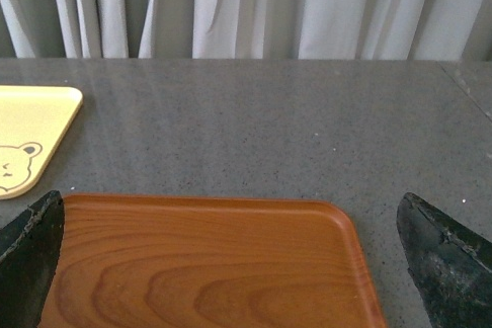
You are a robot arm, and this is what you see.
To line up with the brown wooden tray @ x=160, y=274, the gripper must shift left.
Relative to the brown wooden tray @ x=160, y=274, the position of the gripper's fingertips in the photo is higher.
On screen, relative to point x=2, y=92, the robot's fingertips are lower.
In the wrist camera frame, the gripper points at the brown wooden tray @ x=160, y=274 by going down.
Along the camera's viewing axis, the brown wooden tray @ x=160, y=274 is 0.349 m out.
